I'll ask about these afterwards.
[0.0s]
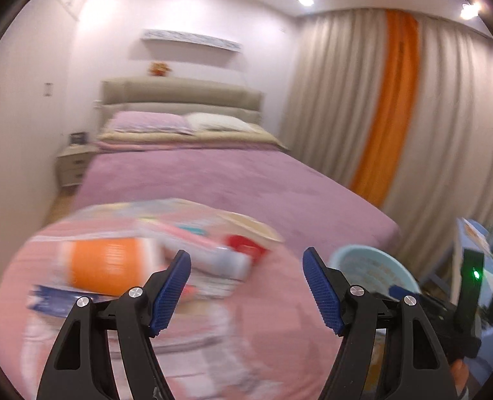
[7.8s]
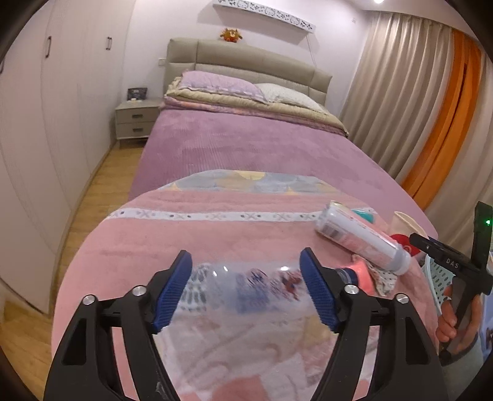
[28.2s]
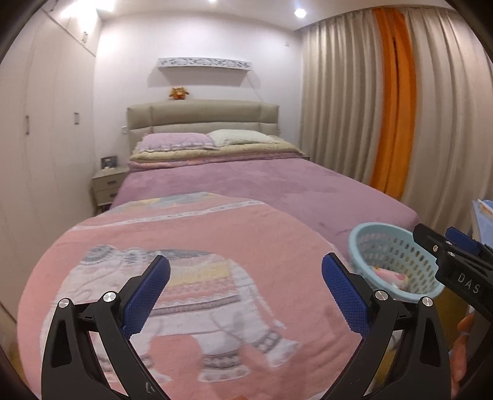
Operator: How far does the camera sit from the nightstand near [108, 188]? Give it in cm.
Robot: roughly 162.7 cm
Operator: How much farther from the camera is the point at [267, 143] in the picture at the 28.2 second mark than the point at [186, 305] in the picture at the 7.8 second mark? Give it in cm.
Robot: 167.1 cm
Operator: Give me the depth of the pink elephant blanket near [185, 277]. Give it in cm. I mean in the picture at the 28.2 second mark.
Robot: roughly 23.6 cm
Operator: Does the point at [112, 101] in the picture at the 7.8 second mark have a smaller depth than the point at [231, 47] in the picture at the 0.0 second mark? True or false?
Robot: true
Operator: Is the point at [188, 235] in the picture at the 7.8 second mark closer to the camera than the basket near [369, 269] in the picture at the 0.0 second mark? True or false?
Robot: true
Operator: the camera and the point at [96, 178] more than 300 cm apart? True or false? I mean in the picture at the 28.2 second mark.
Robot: false
